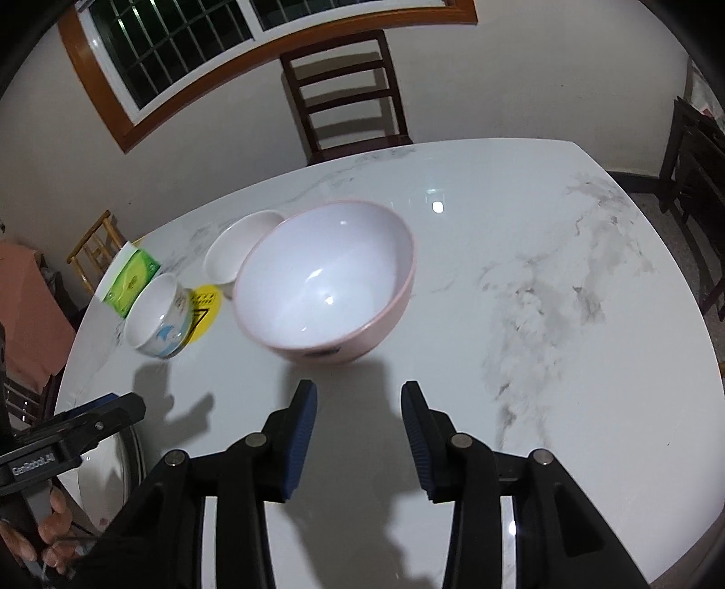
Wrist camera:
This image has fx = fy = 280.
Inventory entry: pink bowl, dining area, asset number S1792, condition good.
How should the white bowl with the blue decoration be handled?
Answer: It should be gripped gently but securely by its rim or sides and kept level, as it may be breakable.
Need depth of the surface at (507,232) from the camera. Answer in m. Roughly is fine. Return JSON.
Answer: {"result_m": 0.28}
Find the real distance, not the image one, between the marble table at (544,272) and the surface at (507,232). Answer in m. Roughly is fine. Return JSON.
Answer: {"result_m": 0.07}
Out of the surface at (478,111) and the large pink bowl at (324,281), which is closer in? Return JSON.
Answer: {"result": "large pink bowl at (324,281)"}
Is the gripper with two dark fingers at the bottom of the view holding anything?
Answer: No, its two fingers are open and there is nothing between them.
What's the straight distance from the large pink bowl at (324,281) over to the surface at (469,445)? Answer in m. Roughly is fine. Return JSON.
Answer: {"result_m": 0.24}
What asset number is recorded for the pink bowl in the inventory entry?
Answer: The recorded asset number is S1792.
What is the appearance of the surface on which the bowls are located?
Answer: The surface is a glossy white tabletop with grey marble-like veining.
